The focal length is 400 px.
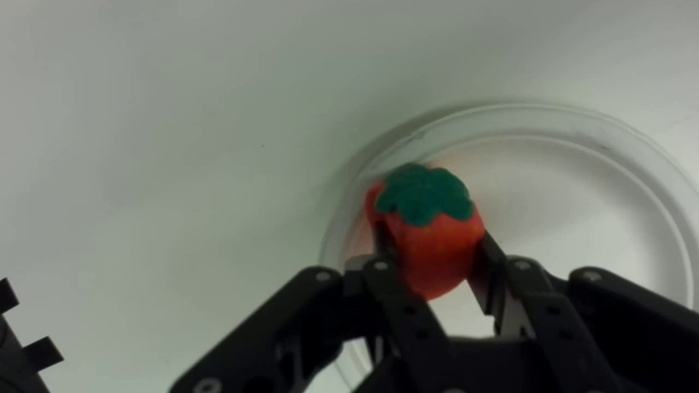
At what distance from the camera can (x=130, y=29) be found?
0.673 feet

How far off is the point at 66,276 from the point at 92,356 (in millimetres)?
52

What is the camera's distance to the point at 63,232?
23.5 cm

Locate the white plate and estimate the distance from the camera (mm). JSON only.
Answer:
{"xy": [581, 219], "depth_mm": 182}

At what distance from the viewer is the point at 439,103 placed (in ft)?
0.607

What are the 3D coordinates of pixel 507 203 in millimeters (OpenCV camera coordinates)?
(74, 3, 186)

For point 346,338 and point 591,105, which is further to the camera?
point 591,105

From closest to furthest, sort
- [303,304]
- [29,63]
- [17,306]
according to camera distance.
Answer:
[303,304]
[29,63]
[17,306]

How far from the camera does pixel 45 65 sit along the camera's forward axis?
21.7 centimetres

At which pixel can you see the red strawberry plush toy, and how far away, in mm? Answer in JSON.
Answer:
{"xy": [438, 246], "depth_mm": 150}

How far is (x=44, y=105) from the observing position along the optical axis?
8.73 inches

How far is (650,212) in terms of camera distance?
6.93 inches

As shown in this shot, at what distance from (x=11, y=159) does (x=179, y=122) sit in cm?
10.8

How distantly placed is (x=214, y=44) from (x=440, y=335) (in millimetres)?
176

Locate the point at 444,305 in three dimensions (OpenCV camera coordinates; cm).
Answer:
(4.8, 5.5, 20.2)

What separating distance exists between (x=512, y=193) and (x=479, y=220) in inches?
1.54

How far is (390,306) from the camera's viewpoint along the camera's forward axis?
0.098 metres

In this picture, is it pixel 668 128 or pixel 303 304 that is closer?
pixel 303 304

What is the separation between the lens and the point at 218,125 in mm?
207
